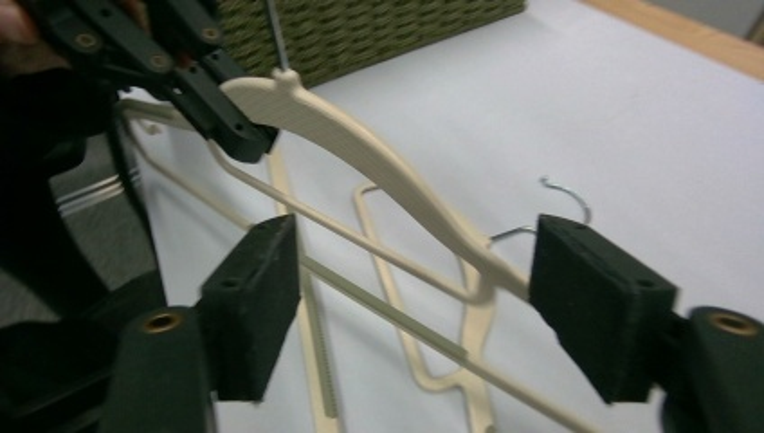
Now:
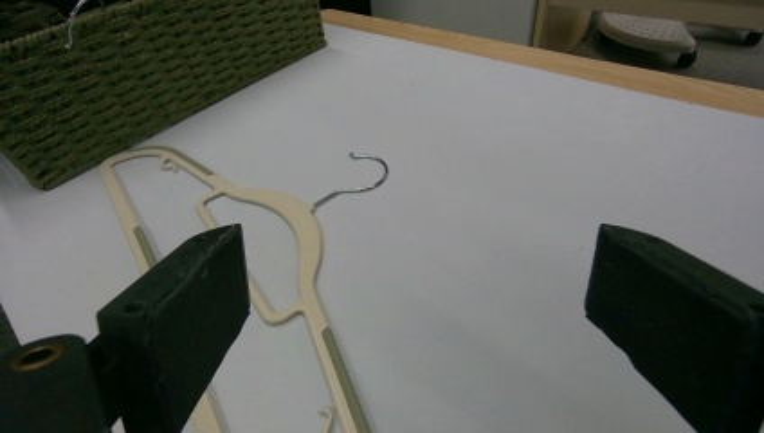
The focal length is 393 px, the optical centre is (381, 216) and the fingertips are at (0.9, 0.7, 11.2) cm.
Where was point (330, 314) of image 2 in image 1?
[496, 407]
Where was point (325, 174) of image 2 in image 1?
[508, 196]
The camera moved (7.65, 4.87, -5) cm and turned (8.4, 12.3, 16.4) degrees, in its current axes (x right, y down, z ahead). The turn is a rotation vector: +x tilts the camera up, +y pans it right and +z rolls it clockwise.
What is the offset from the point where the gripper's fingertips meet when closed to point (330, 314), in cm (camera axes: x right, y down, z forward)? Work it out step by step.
Match in image 1: (496, 407)
Lens distortion: small
Without the rotation = (496, 407) rotated by (-8.4, -12.3, -16.4) degrees = (473, 440)
Parallax in x = 473 - 330 = 143 px
Pixels from centre = 473 - 381 = 92 px
Depth = (focal length * move right - pixels from centre * move ahead) / parallax = (393 * 7.65 - 92 * (-5)) / 143 = (3006.45 - (-460)) / 143 = 3466.45 / 143 = 24.2 cm
Right of the camera = (x - centre x) * depth / focal length = (330 - 381) * 24.2 / 393 = -3.1 cm
Down from the camera = (y - centre y) * depth / focal length = (314 - 216) * 24.2 / 393 = 6.0 cm
Offset = (right, down, depth) - fingertips = (-3.1, 6.0, 24.2) - (0.9, 0.7, 11.2) = (-4.0, 5.3, 13.0) cm
Between the fingers? no
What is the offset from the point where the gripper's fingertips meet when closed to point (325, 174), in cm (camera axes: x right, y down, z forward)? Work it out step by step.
Match in image 1: (508, 196)
Lens distortion: small
Without the rotation = (508, 196) rotated by (-8.4, -12.3, -16.4) degrees = (418, 231)
Parallax in x = 418 - 325 = 93 px
Pixels from centre = 418 - 381 = 37 px
Depth = (focal length * move right - pixels from centre * move ahead) / parallax = (393 * 7.65 - 37 * (-5)) / 93 = (3006.45 - (-185)) / 93 = 3191.45 / 93 = 34.3 cm
Right of the camera = (x - centre x) * depth / focal length = (325 - 381) * 34.3 / 393 = -4.9 cm
Down from the camera = (y - centre y) * depth / focal length = (174 - 216) * 34.3 / 393 = -3.7 cm
Offset = (right, down, depth) - fingertips = (-4.9, -3.7, 34.3) - (0.9, 0.7, 11.2) = (-5.8, -4.4, 23.1) cm
Between the fingers? no
